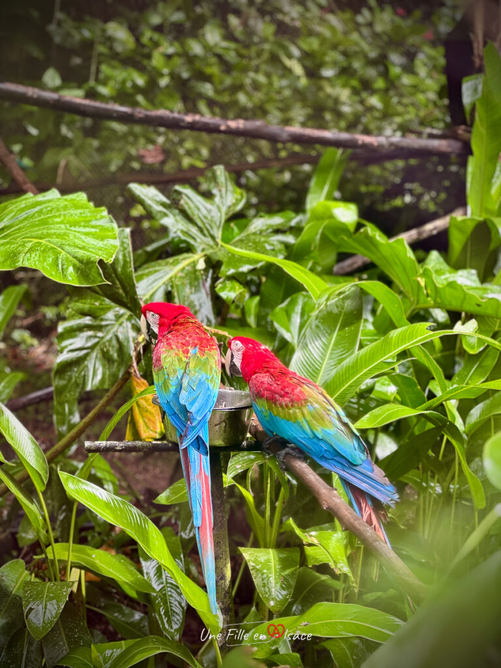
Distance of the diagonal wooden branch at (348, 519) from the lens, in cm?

138.1 cm

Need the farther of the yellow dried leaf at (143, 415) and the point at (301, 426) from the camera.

The yellow dried leaf at (143, 415)

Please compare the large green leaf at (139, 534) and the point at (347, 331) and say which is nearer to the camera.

The large green leaf at (139, 534)

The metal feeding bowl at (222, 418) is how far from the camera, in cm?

160.4 cm

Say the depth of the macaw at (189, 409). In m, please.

1.552 m

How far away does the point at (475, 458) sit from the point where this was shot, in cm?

223.2 cm

